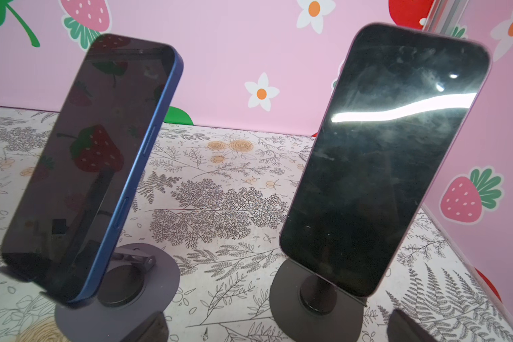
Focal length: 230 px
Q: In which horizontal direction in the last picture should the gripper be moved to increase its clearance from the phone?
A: left
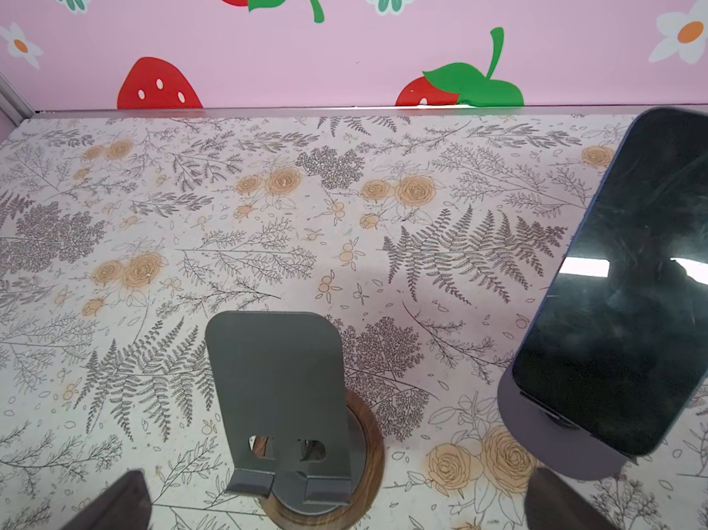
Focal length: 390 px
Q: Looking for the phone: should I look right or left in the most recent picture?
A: right
